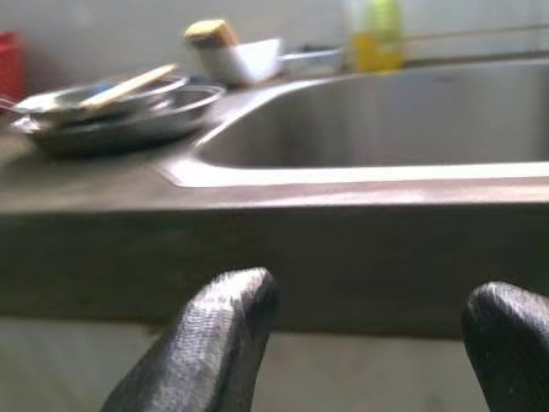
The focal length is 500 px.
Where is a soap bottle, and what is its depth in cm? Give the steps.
Pixel: (372, 3)
Edge pixels: (348, 12), (399, 9)
Span in pixels = sqrt((399 - 348)**2 + (12 - 9)**2) = 51 px
Actual span ~ 7.4 cm
Depth = focal length * actual span / span in pixels = 500 * 7.4 / 51 = 72.5 cm
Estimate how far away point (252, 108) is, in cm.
55.4
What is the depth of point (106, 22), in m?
0.850
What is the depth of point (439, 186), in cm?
26.0
